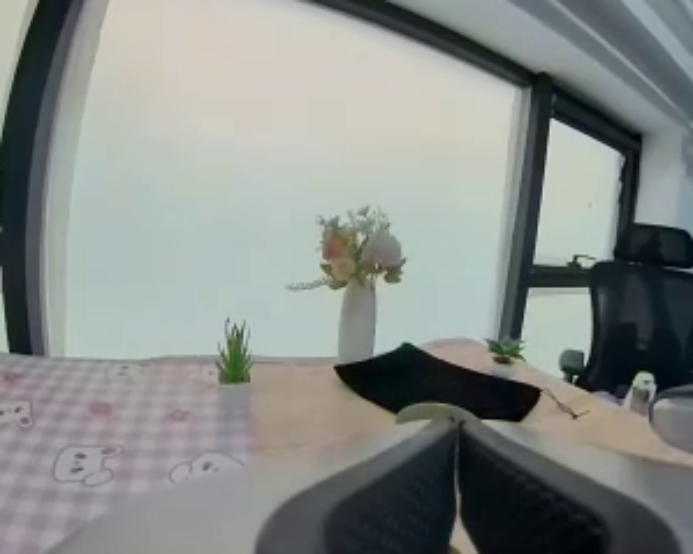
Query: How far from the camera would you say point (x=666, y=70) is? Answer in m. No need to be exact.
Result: About 1.04 m.
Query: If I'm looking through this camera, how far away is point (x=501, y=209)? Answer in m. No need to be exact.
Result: Depth: 1.34 m.
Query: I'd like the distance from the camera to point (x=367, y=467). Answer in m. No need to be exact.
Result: Somewhere near 0.08 m.
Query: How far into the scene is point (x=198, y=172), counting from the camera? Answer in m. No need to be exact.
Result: The depth is 1.01 m.
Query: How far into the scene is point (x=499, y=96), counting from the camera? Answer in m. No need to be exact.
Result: It's roughly 1.23 m from the lens.
